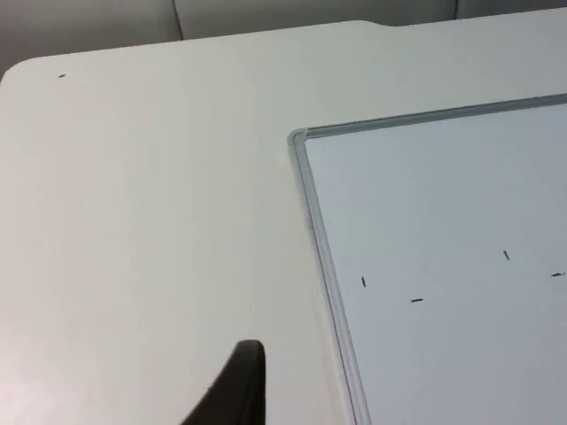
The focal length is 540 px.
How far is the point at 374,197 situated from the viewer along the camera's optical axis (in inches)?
20.67

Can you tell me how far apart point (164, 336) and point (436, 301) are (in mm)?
223

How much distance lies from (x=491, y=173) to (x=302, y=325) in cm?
24.6

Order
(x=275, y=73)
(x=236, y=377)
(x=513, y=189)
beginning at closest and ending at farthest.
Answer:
(x=236, y=377), (x=513, y=189), (x=275, y=73)

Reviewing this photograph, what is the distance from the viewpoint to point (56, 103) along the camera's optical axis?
669mm

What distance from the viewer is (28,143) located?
620 mm

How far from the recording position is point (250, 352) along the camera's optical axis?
0.107m

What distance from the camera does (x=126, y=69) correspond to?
0.710 meters

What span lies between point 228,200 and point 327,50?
11.19 inches

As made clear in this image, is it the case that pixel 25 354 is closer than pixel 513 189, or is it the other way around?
pixel 25 354

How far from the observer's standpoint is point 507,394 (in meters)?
0.390

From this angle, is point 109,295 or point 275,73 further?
point 275,73

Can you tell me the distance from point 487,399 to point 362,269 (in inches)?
5.52

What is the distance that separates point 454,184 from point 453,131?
8.0 centimetres

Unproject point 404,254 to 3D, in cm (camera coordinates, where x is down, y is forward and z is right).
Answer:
(2.8, 47.7, 10.4)

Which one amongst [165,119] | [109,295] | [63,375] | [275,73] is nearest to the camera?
[63,375]

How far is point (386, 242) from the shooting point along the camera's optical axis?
0.487 m

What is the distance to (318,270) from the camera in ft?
1.562

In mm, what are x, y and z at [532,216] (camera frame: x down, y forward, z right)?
(-5, 495, 222)

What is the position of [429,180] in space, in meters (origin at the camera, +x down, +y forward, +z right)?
(-0.042, 0.534, 0.140)

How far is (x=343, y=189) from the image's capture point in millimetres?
535

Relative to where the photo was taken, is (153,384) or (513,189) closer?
(153,384)
